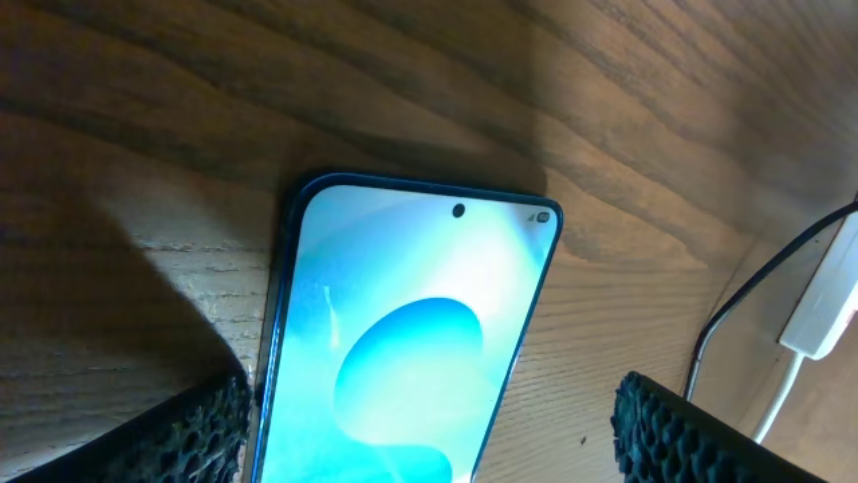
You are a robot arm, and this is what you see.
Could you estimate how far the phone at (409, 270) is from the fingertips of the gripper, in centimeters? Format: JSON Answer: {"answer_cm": 3}
